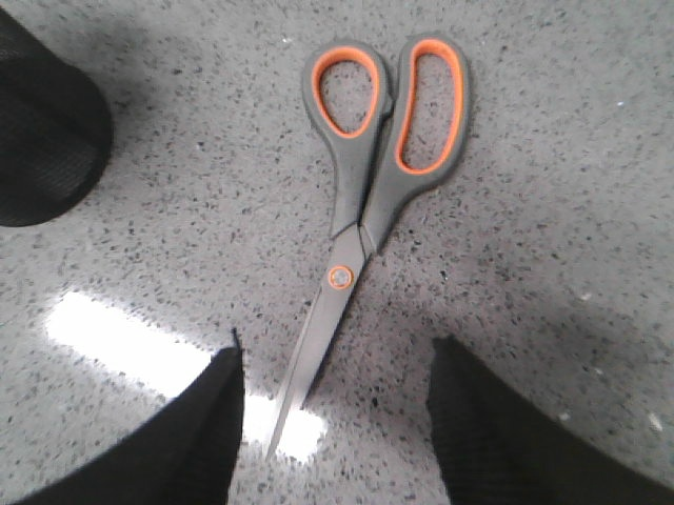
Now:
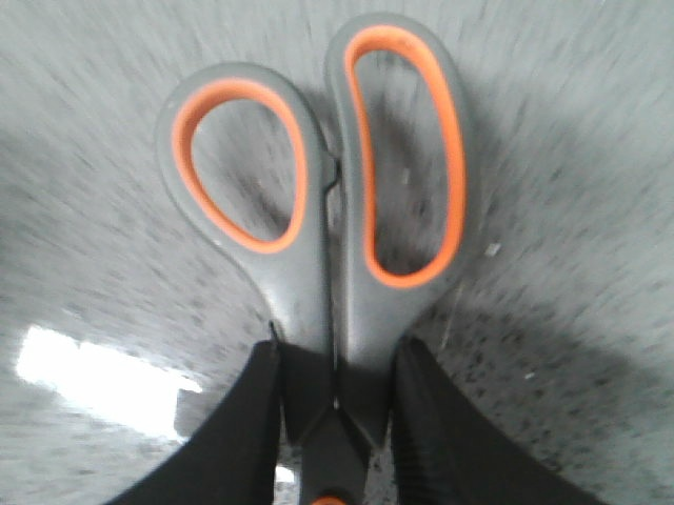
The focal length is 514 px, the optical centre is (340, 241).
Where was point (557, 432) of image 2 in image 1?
[507, 255]
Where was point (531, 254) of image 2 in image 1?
[502, 138]
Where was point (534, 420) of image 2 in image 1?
[492, 246]
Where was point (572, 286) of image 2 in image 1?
[528, 162]
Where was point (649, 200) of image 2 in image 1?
[587, 109]
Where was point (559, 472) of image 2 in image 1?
[506, 281]
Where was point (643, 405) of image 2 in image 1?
[569, 244]
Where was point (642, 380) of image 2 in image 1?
[570, 227]
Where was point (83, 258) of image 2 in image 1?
[207, 113]
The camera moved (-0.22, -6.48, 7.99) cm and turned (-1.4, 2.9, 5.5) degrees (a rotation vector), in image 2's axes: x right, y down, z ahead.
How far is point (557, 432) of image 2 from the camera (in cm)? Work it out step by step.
Match in image 1: (507, 255)
Lens distortion: small
Corrected for the turn = (507, 255) rotated by (1.4, -2.9, -5.5) degrees = (479, 228)
Disparity in y = 228 - 432 = -204 px
Pixels from centre = 228 - 241 = -13 px
Depth = (focal length * move down - pixels from centre * move ahead) / disparity = (514 * (-6.48) - (-13) * 7.99) / (-204) = (-3330.72 - (-103.87)) / (-204) = -3226.85 / (-204) = 15.8 cm
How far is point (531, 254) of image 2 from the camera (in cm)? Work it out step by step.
Match in image 1: (502, 138)
Lens distortion: small
Corrected for the turn = (502, 138) rotated by (1.4, -2.9, -5.5) degrees = (464, 113)
Disparity in y = 113 - 254 = -141 px
Pixels from centre = 113 - 241 = -128 px
Depth = (focal length * move down - pixels from centre * move ahead) / disparity = (514 * (-6.48) - (-128) * 7.99) / (-141) = (-3330.72 - (-1022.72)) / (-141) = -2308 / (-141) = 16.4 cm
